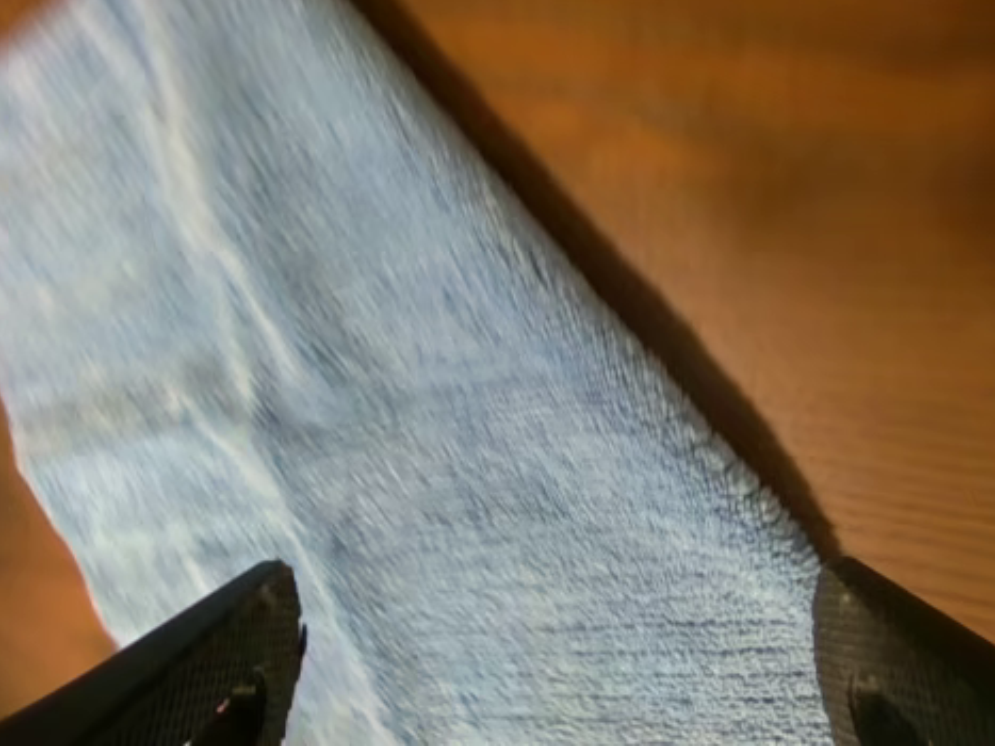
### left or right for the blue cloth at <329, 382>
Left!

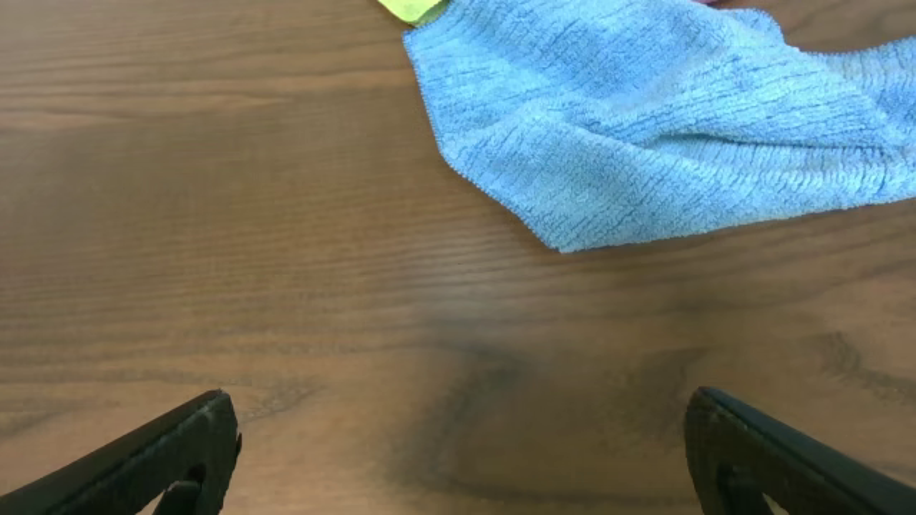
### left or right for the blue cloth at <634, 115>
Right!

